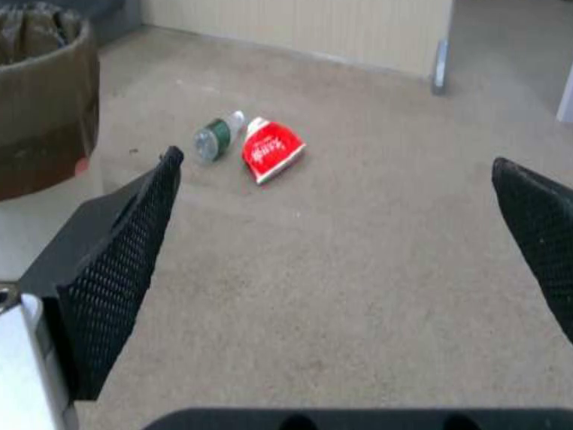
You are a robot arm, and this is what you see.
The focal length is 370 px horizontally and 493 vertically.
Estimate how far the bottle at 213,139 lies from the red-and-white snack packet at 273,146 in the physical scene. Give it in m. Just the number. 0.133
Any idea how wide the bottle at 213,139 is? Give it in m. Just the number. 0.061
